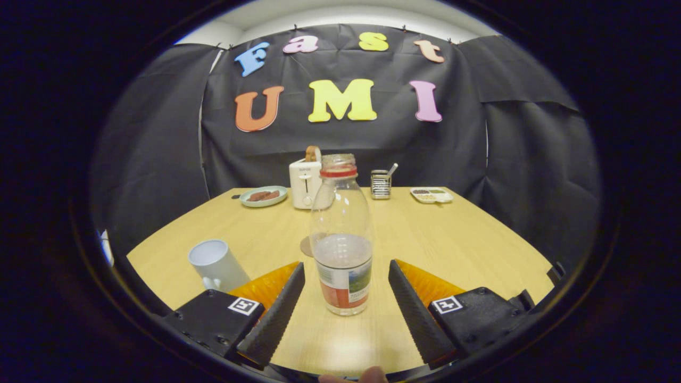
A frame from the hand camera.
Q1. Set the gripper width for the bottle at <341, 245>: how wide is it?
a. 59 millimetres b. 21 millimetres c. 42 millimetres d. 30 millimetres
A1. a.

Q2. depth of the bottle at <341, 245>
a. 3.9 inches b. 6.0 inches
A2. b.

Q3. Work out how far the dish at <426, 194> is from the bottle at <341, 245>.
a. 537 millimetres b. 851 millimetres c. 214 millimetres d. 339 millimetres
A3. a.

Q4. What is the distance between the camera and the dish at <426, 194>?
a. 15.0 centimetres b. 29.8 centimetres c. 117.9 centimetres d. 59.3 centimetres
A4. d.

